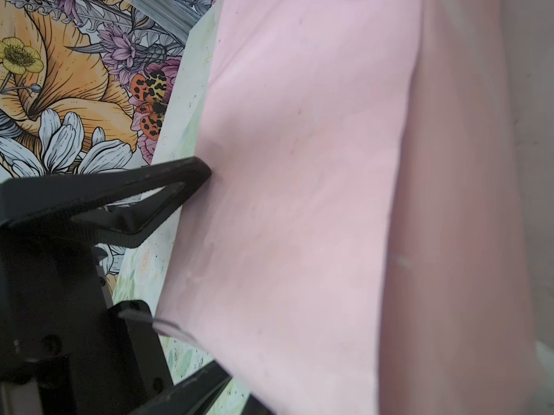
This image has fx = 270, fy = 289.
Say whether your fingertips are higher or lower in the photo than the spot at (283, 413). higher
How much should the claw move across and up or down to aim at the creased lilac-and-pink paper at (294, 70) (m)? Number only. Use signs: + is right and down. [+0.001, -0.090]
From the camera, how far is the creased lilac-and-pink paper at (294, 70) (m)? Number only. 0.086
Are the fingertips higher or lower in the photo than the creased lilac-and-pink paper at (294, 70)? lower
